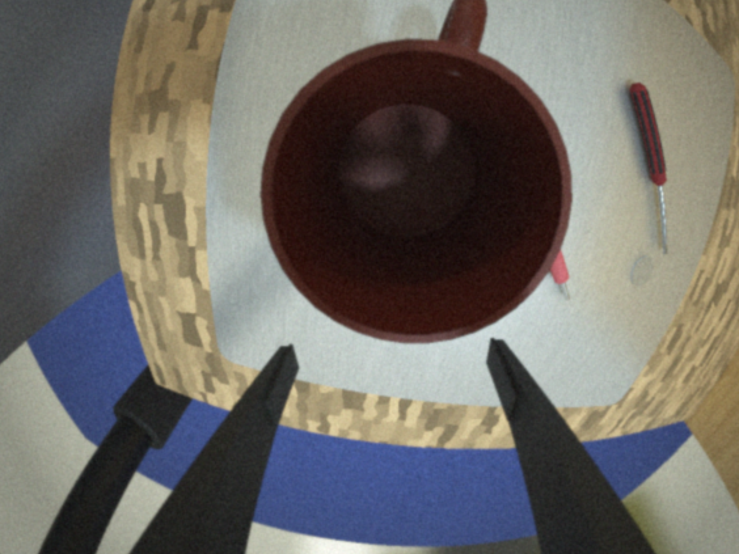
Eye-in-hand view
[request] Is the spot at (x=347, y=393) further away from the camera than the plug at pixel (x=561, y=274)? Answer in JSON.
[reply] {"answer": true}
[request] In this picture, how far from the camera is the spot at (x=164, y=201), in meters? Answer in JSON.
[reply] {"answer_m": 0.17}
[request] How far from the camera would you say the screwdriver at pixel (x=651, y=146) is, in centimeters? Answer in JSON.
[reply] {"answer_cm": 11}
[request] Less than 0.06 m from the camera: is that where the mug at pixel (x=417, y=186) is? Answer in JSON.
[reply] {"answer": false}
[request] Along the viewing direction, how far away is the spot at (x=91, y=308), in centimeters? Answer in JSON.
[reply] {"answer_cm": 146}
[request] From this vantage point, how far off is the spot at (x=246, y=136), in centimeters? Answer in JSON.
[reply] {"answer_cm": 15}
